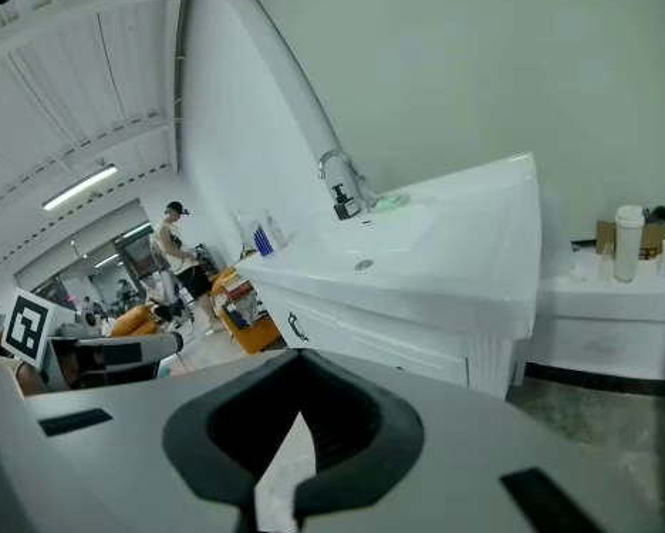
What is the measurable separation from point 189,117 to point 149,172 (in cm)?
230.4

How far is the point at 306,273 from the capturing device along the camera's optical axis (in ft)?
1.38

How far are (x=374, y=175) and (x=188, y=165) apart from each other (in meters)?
3.30

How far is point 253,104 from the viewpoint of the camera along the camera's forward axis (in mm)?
958

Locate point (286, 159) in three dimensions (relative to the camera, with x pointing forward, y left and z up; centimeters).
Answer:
(104.0, 23.9, 56.6)

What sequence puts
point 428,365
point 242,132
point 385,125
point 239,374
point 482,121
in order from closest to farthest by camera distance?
point 239,374
point 428,365
point 482,121
point 385,125
point 242,132

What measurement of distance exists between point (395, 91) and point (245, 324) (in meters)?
1.44

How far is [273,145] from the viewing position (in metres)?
1.05

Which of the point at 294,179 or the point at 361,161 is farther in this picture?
the point at 294,179

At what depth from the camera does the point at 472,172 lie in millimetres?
500

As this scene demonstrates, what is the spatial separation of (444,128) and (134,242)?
15.902 feet

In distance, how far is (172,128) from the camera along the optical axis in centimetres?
210.6

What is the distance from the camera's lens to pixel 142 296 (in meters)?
3.28

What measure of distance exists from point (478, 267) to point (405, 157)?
2.442 ft

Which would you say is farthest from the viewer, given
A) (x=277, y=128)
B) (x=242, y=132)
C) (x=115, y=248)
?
(x=115, y=248)

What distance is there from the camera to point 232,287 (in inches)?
47.95

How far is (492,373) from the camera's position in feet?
0.80

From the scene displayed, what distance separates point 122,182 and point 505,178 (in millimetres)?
5053

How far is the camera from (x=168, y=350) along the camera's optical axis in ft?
0.56

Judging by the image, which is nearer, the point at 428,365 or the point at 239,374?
the point at 239,374

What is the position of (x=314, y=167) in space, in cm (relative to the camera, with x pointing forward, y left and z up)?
(92.3, 7.6, 45.7)

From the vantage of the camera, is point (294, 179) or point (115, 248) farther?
point (115, 248)

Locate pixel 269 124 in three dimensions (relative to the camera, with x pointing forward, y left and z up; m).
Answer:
(0.969, 0.326, 0.757)
